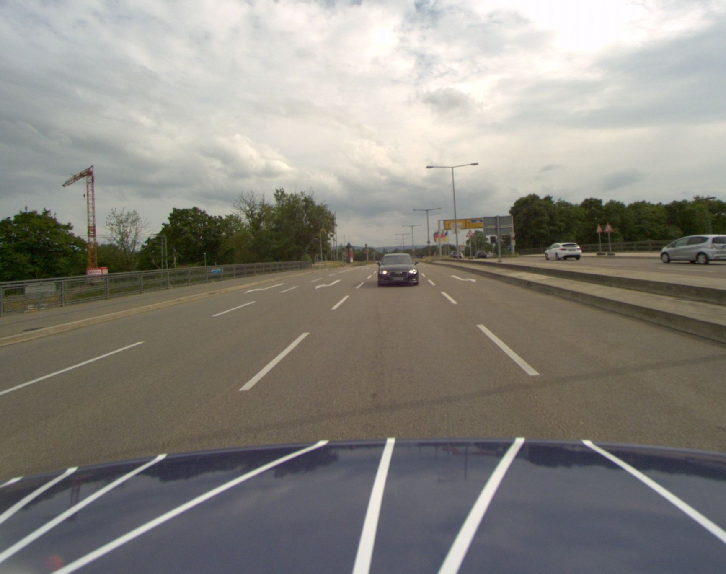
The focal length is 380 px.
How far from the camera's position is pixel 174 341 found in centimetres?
860

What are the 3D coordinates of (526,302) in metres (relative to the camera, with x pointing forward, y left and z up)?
(11.08, -4.91, -0.44)

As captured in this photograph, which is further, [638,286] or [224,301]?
[224,301]

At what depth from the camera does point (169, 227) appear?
70.3 meters

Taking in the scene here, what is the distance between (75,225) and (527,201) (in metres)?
79.5

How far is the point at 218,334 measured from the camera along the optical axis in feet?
29.1

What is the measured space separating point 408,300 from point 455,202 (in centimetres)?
2978

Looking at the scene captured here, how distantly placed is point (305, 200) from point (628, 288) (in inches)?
1637

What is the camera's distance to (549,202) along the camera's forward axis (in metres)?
68.1

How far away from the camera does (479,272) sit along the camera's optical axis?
22.1 meters

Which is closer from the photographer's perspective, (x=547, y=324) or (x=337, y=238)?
(x=547, y=324)

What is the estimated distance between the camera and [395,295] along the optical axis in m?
13.8

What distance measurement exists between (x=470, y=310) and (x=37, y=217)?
78.7 m

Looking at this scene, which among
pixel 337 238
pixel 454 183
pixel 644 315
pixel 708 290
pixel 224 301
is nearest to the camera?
pixel 644 315

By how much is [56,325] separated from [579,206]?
8258 centimetres

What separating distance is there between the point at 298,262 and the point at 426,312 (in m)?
36.6

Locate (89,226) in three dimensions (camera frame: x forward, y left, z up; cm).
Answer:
(6220, 4213, 978)

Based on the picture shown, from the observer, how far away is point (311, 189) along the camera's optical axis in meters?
47.8

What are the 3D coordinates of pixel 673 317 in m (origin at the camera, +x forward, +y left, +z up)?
(6.72, -5.76, -0.56)

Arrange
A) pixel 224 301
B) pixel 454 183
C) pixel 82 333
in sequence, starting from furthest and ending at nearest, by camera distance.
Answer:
pixel 454 183, pixel 224 301, pixel 82 333

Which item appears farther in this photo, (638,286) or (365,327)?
(638,286)

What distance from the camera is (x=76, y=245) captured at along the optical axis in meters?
69.9

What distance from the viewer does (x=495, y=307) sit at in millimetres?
10279
